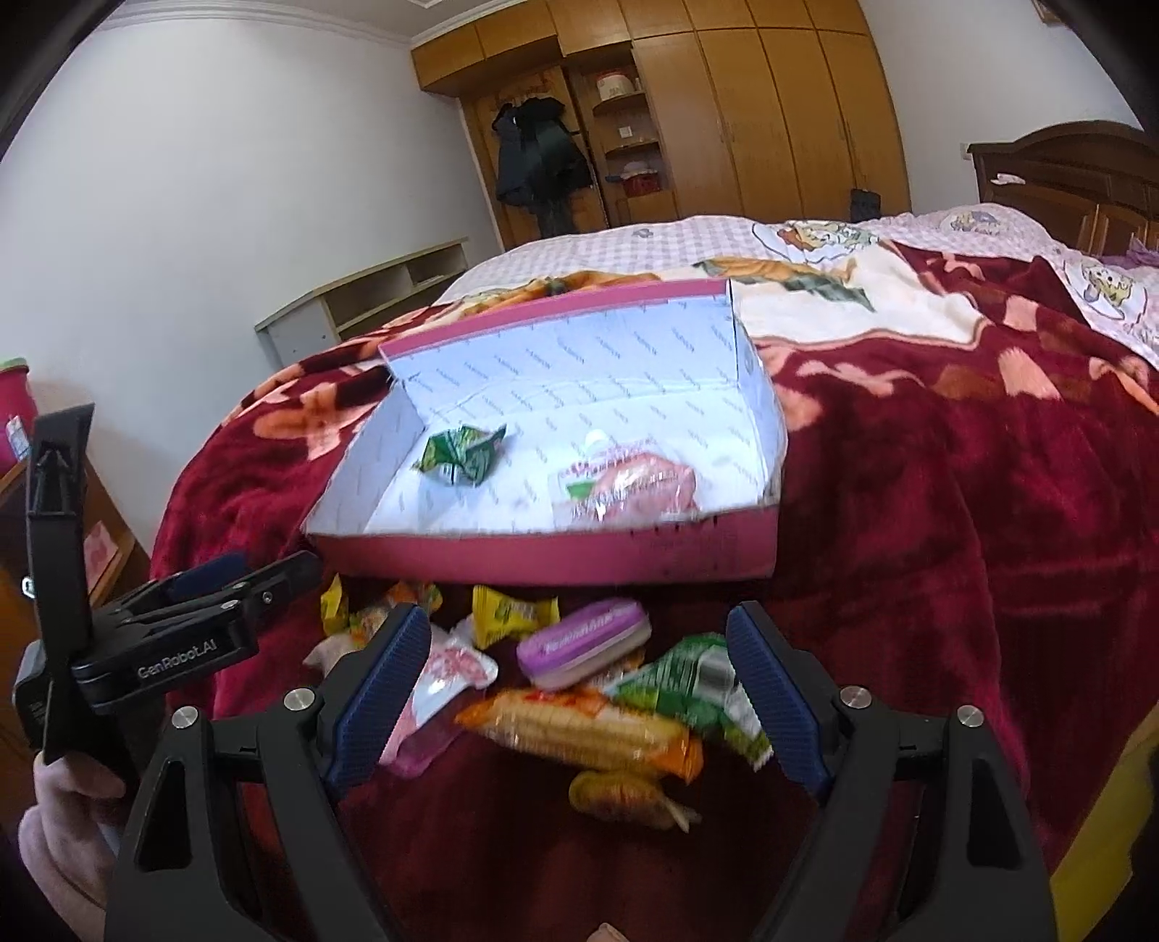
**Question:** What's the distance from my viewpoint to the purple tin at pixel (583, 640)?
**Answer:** 17.5 centimeters

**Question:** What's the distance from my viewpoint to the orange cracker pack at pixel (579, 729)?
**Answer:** 14.2 centimeters

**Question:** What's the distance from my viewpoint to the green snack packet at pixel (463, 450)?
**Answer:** 28.4 centimeters

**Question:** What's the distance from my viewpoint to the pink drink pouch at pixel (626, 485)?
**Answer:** 21.0 centimeters

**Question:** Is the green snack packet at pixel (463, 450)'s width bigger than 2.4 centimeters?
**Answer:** yep

